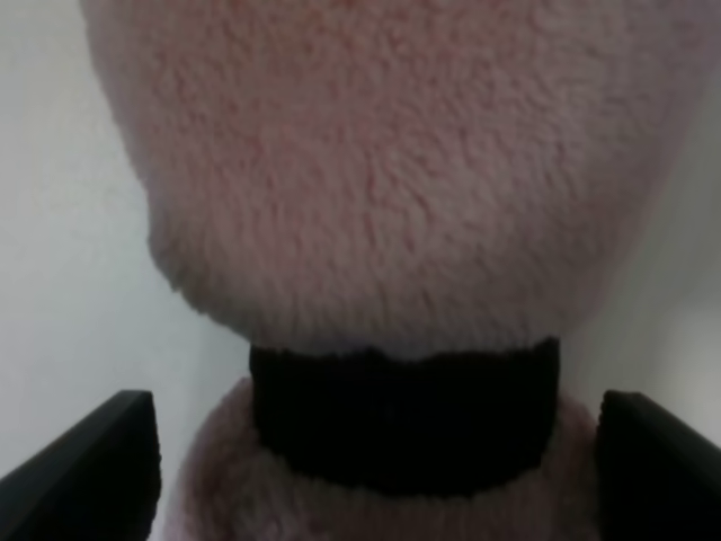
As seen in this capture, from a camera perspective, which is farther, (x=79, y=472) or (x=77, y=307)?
(x=77, y=307)

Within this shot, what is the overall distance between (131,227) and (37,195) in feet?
0.069

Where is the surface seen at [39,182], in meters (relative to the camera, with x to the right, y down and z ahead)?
(-0.072, -0.020, 0.154)

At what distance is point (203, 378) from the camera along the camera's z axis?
6.75 inches

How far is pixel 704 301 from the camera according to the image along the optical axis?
0.543 ft

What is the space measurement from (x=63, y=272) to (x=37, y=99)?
1.55 inches

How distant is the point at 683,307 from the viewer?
16.6 cm

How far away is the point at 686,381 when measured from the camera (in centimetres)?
17.3

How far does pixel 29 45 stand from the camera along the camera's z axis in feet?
0.471

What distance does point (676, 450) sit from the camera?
0.092 metres

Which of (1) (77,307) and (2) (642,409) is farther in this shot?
(1) (77,307)

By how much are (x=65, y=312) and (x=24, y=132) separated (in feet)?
0.140

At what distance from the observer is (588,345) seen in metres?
0.169

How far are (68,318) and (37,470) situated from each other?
0.084 meters

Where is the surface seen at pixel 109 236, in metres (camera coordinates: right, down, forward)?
(-0.058, -0.008, 0.158)

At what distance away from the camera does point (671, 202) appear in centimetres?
15.6

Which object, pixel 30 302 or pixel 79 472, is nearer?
pixel 79 472
